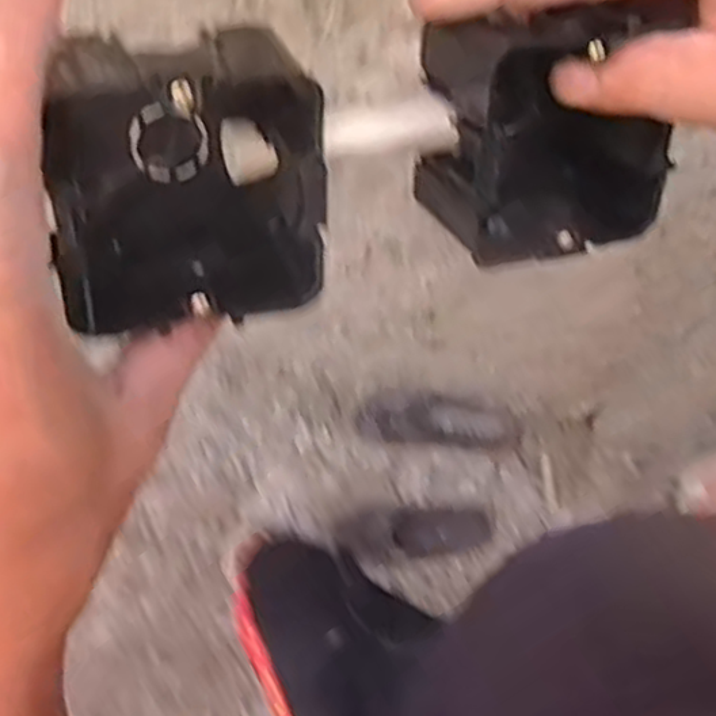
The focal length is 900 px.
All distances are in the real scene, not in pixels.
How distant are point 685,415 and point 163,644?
0.879 metres

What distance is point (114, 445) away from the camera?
24.3 centimetres

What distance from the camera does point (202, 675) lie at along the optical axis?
4.732 feet

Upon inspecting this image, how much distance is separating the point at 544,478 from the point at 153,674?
694 millimetres

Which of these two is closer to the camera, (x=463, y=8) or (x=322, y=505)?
(x=463, y=8)

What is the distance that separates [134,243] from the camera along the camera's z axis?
296 millimetres

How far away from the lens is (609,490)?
143.6 cm

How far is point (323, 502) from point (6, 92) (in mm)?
1304

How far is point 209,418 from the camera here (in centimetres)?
149.9

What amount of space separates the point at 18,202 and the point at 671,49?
0.575 feet

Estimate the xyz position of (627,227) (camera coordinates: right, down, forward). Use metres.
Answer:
(0.087, -0.042, 0.289)

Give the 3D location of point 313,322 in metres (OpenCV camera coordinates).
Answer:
(-0.072, -0.059, 1.475)

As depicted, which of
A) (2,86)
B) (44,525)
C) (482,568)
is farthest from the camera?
(482,568)

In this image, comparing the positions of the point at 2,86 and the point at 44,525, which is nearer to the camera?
the point at 2,86

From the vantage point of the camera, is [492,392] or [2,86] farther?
[492,392]

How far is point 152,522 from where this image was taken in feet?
4.819

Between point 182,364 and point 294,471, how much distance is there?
1.222 m

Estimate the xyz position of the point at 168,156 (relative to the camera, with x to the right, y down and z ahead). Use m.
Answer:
(-0.055, -0.059, 0.264)

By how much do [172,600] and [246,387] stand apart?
36.2 cm

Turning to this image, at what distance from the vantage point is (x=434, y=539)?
4.645 ft

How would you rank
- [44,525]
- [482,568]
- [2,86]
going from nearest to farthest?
[2,86], [44,525], [482,568]

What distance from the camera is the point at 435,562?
142.3 centimetres

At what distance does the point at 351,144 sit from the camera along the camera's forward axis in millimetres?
259
